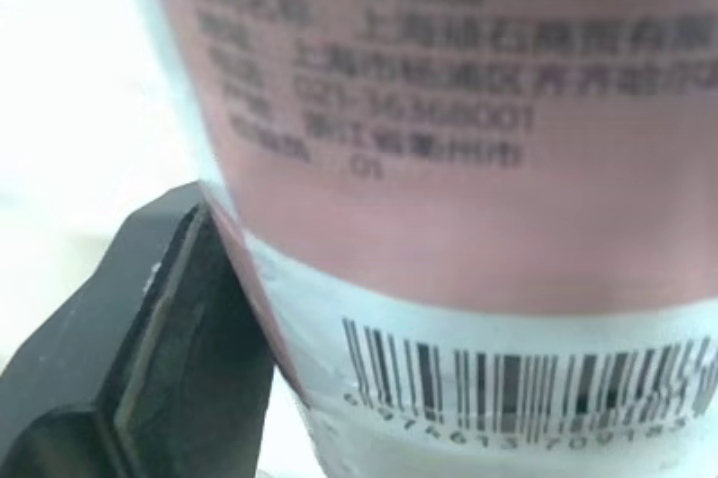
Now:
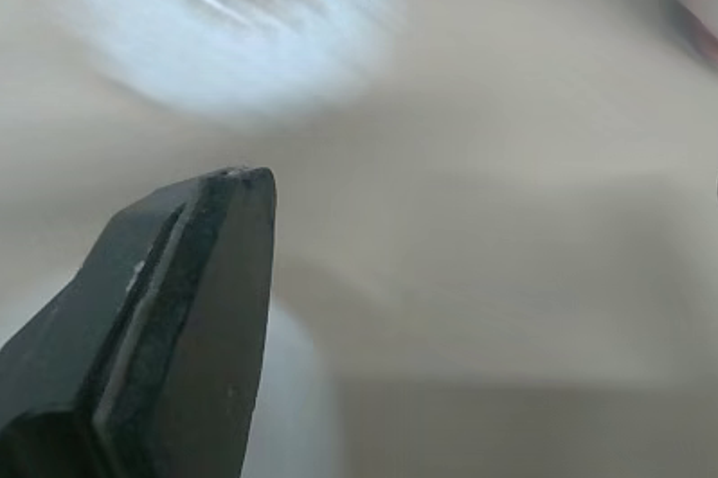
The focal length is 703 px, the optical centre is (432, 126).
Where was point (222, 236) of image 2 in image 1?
on the gripper
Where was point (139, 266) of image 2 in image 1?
on the gripper
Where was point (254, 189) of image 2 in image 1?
on the gripper
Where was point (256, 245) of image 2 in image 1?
on the gripper
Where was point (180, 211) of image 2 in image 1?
on the gripper
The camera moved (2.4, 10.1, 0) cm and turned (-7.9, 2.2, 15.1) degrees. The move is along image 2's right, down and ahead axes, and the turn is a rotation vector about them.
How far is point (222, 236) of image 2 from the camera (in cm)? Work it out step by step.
In image 1: it moves with the camera, so can't triangulate
Depth by eye: about 7.4 cm
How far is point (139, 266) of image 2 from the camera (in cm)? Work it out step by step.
In image 1: it moves with the camera, so can't triangulate
Depth by eye: about 6.5 cm
